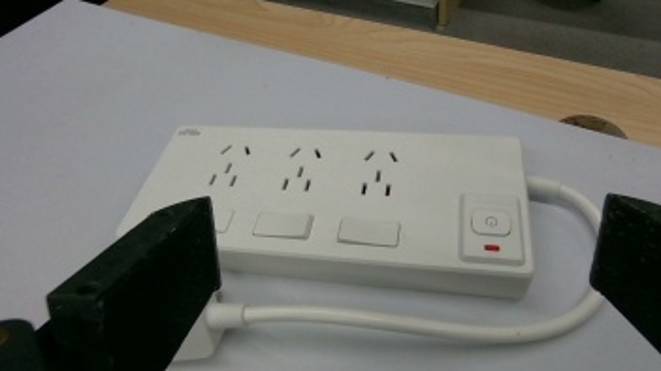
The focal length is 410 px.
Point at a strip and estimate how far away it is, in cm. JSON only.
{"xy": [347, 208], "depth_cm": 21.1}
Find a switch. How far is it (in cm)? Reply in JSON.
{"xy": [490, 221], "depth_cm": 19.4}
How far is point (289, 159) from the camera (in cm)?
23.6
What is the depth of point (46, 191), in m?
0.276
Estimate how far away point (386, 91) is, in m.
0.302
